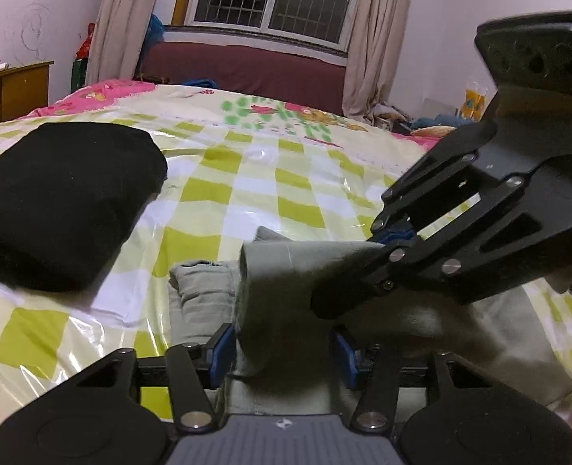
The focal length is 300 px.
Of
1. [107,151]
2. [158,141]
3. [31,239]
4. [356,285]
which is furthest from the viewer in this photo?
[158,141]

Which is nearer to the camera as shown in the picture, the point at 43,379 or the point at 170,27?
the point at 43,379

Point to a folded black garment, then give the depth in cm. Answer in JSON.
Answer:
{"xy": [56, 203], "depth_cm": 19.4}

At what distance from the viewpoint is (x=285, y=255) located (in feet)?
0.40

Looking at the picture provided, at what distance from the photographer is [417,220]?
0.14 meters

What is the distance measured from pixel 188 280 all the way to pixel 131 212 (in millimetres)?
120

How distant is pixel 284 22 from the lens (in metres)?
1.98

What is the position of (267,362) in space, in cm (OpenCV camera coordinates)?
(-0.9, 6.6, 14.3)

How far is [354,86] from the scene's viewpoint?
196.6 centimetres

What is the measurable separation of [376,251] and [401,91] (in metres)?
2.47

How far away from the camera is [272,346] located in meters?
0.14

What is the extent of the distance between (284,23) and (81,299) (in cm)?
250.3

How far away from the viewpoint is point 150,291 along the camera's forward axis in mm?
205

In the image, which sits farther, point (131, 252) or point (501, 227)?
point (131, 252)

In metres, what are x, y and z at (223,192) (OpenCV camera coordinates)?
(-0.070, -0.045, 0.333)

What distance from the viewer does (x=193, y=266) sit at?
0.19 m

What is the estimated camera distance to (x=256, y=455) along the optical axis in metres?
0.04

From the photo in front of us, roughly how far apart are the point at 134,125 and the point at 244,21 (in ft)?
7.04
